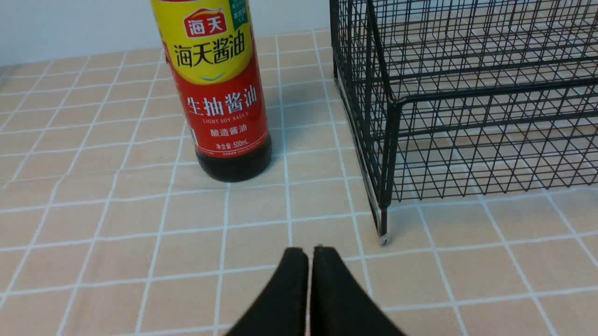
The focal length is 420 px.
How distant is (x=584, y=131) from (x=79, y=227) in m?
0.43

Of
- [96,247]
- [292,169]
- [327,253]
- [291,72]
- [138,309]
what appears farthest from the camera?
[291,72]

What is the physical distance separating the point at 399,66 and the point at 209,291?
325mm

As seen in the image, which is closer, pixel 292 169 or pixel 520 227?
pixel 520 227

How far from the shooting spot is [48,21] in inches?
21.08

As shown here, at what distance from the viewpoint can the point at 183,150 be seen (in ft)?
1.30

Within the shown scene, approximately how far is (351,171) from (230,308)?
0.15m

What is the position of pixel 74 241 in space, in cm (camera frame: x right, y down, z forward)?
(-17.1, 5.1, 32.0)

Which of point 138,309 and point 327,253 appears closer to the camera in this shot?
point 327,253

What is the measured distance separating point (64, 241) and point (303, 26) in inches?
15.80

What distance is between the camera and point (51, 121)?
1.492 ft

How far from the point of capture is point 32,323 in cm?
27.1

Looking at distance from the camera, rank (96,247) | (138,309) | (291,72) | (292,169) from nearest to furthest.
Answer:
1. (138,309)
2. (96,247)
3. (292,169)
4. (291,72)

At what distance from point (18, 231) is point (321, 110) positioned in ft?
0.93

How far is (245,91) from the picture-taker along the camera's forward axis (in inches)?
12.06

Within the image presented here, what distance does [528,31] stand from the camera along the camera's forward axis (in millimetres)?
512

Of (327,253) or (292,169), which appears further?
(292,169)

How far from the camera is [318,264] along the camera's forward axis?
103mm

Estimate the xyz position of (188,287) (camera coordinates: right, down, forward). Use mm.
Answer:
(-75, 76, 282)

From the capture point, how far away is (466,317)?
252mm

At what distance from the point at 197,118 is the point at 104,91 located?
9.64 inches

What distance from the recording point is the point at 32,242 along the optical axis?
0.32m

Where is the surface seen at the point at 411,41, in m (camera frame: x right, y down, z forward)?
(0.135, -0.162, 0.517)
